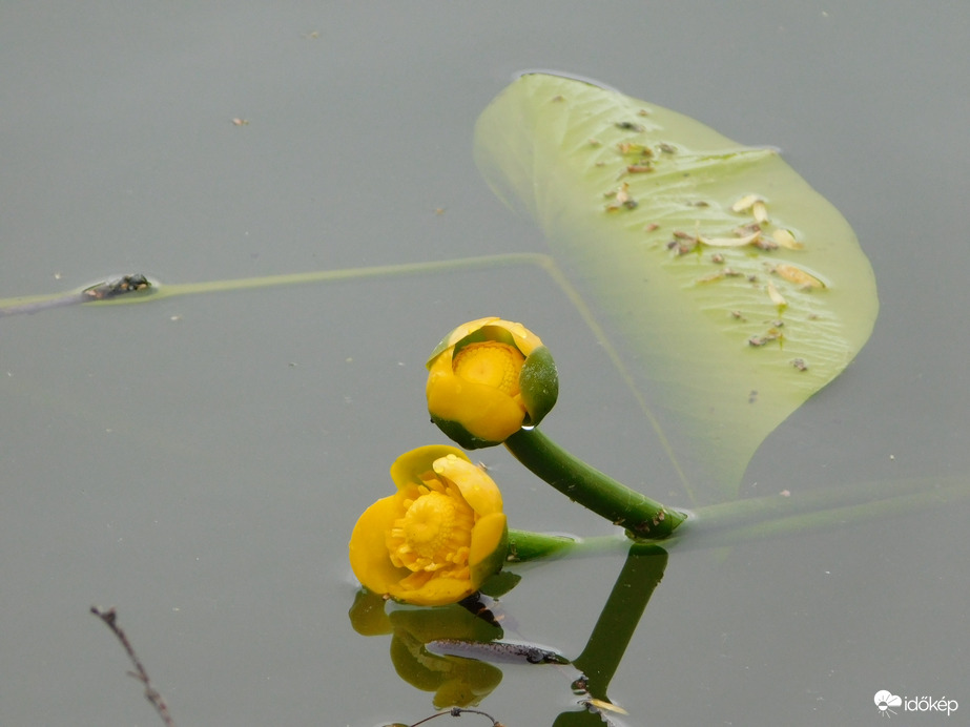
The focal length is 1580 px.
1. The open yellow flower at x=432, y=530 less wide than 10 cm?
yes
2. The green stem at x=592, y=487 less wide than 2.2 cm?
yes
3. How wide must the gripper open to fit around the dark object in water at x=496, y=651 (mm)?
6 mm
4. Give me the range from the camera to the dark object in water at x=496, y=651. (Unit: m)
0.454 m
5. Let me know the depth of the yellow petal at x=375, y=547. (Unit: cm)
44.7 cm
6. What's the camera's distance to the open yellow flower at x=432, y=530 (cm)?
43.1 cm
